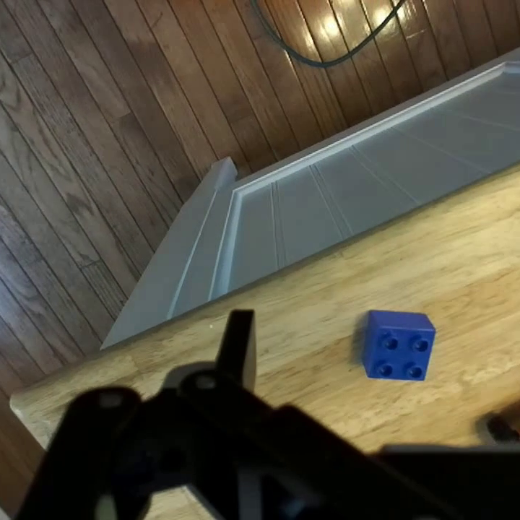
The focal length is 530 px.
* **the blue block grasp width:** 34 mm
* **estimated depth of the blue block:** 269 mm
